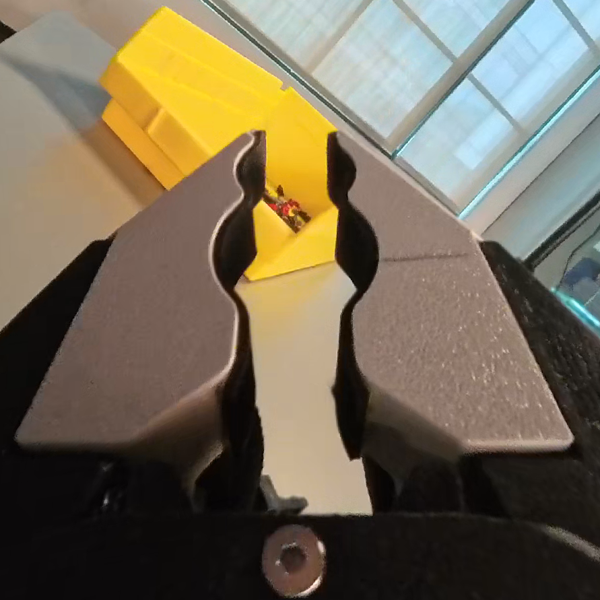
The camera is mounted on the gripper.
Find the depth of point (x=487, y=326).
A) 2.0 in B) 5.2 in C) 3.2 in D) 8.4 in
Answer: C
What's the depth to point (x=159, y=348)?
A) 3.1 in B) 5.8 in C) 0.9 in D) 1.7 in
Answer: A
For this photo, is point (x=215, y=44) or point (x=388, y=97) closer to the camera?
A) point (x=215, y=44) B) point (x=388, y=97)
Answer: A
